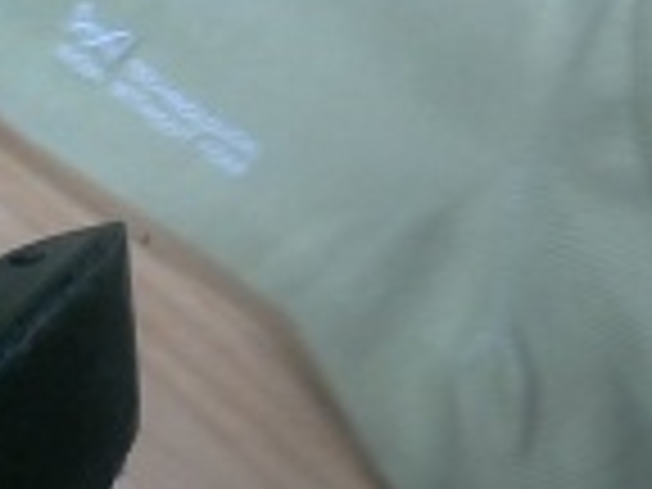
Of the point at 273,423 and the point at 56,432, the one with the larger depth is the point at 273,423.
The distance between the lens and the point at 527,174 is 15.3 cm.
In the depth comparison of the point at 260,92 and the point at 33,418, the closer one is the point at 33,418.
